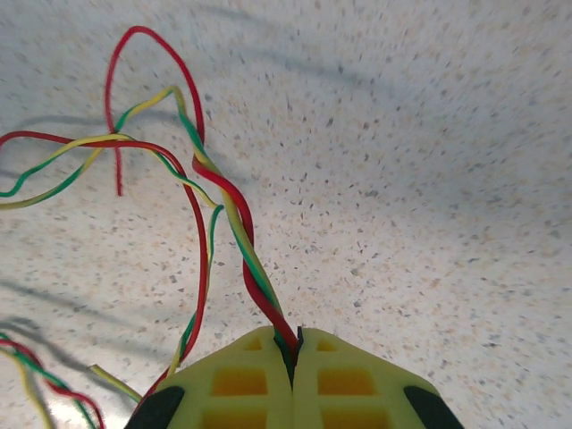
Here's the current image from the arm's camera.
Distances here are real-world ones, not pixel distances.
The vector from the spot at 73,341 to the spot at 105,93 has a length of 14 cm.
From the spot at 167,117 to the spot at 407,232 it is 15 cm.
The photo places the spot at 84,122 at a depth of 20 cm.
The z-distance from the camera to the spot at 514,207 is 19 cm.
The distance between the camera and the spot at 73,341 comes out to 19 cm.
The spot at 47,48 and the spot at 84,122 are 5 cm apart.
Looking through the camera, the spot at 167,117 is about 20 cm away.
